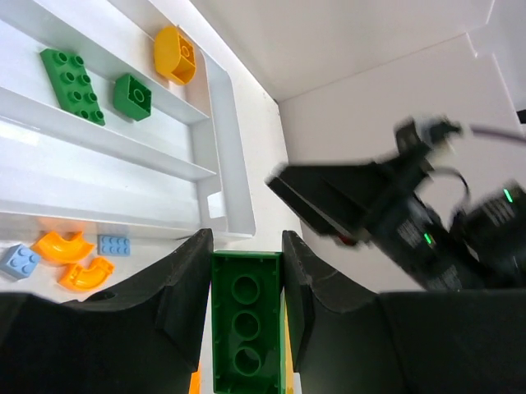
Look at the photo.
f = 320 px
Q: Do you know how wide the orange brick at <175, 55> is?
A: around 0.050m
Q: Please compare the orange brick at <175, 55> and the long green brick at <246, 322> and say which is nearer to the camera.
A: the long green brick
